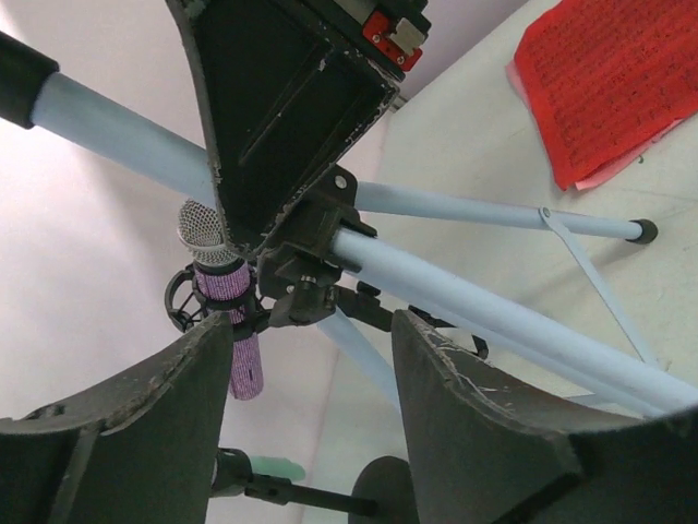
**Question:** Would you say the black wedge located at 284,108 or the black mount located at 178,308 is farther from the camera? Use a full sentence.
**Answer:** In terms of distance to the camera, between the black wedge located at 284,108 and the black mount located at 178,308 the larger belongs to the black mount.

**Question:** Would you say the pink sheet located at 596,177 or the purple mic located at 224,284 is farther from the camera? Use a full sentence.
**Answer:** In terms of distance to the camera, between the pink sheet located at 596,177 and the purple mic located at 224,284 the larger belongs to the pink sheet.

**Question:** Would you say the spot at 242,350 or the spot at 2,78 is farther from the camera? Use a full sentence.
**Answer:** In terms of distance to the camera, between the spot at 242,350 and the spot at 2,78 the larger belongs to the spot at 242,350.

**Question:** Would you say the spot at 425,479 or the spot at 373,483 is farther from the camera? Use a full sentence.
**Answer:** In terms of distance to the camera, between the spot at 425,479 and the spot at 373,483 the larger belongs to the spot at 373,483.

